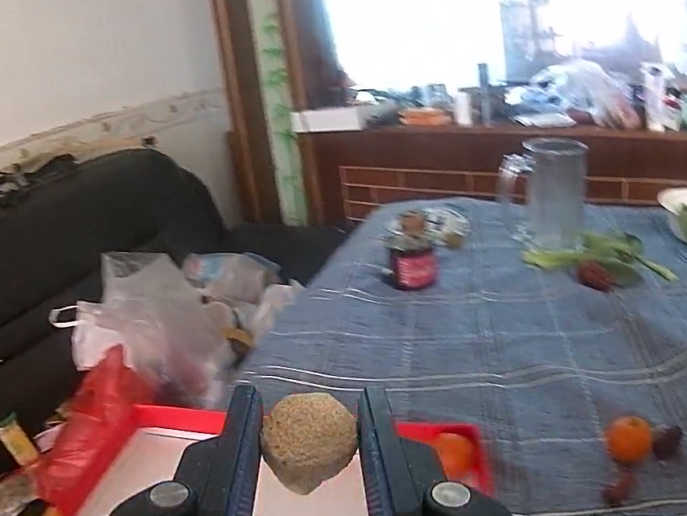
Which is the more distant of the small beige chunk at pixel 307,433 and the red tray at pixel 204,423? That's the red tray.
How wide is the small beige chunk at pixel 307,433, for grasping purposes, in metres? Roughly 0.023 m.
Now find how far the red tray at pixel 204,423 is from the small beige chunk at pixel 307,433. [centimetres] Around 27.5 cm, point to point.
